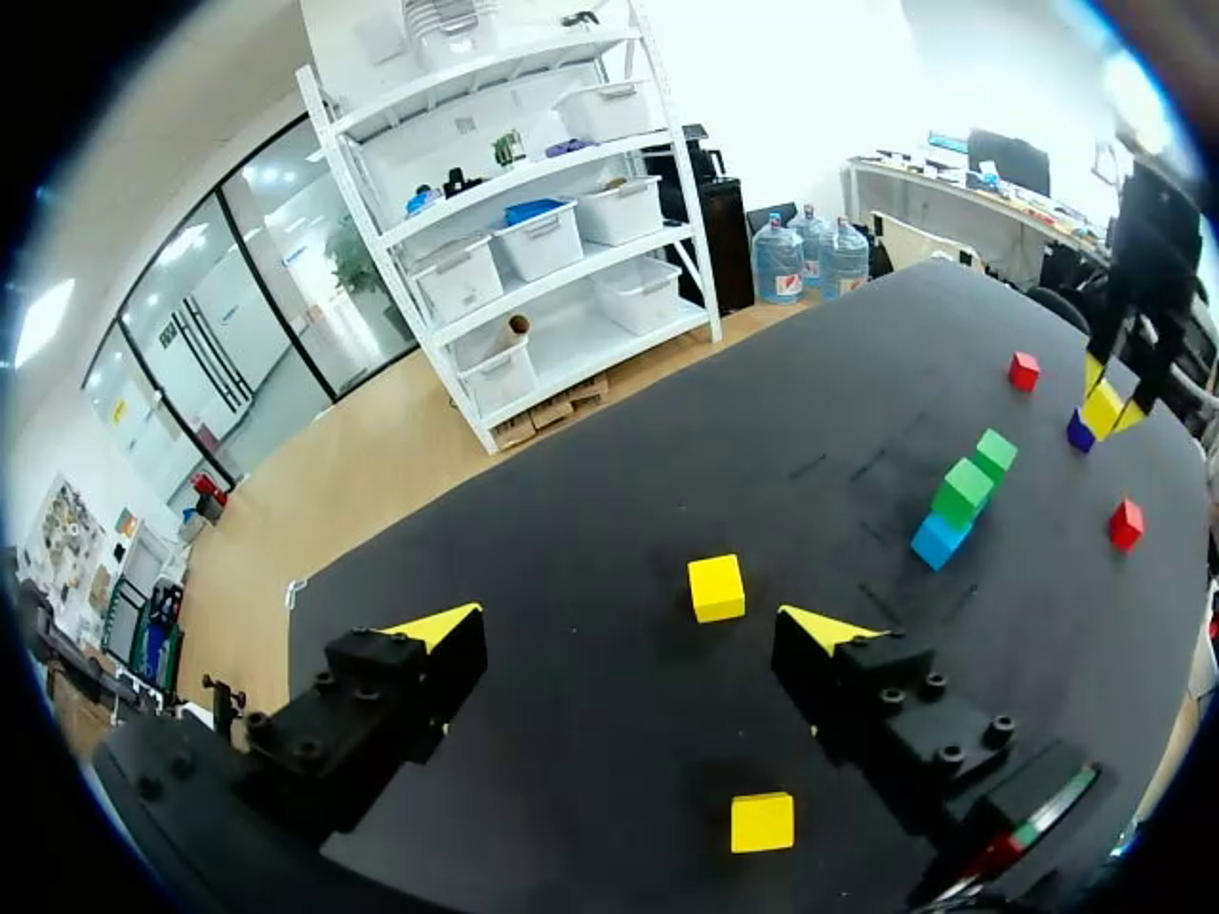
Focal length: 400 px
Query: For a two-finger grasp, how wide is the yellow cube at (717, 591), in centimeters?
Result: About 2.9 centimeters.
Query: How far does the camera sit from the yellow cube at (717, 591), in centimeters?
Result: About 21.8 centimeters.
